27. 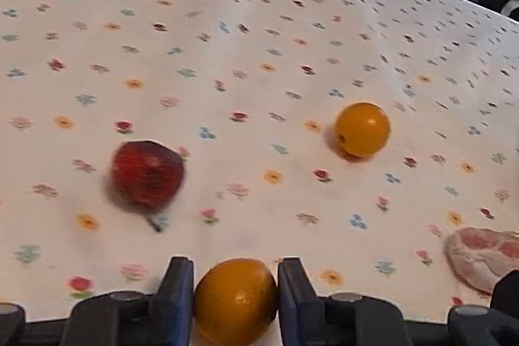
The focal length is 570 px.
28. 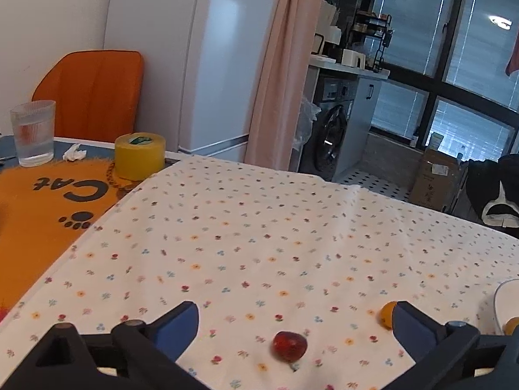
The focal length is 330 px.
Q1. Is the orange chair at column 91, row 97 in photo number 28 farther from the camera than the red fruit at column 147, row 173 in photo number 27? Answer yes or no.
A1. Yes.

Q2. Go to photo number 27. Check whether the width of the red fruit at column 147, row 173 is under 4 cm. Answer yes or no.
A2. Yes.

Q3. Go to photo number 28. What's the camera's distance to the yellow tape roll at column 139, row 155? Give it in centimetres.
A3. 41.4

